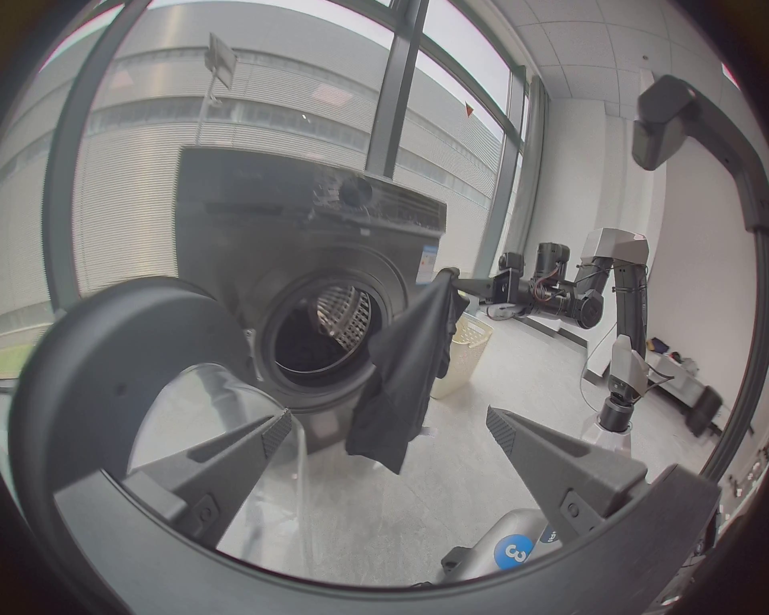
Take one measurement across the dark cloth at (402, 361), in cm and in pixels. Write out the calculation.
True span ≈ 12.9 cm
Edge pixels: (368, 347), (439, 377)
Apparent span = √((439 − 368)² + (377 − 347)²) = 77 px
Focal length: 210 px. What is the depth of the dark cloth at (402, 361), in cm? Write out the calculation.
Distance from the camera = focal length × true span ÷ apparent span = 210 × 12.9 ÷ 77 = 35.2 cm
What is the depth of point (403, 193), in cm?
42.5
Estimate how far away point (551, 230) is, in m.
1.786
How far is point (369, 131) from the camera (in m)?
0.873
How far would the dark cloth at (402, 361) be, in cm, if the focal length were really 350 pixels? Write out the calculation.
Distance from the camera = focal length × true span ÷ apparent span = 350 × 12.9 ÷ 77 = 58.6 cm
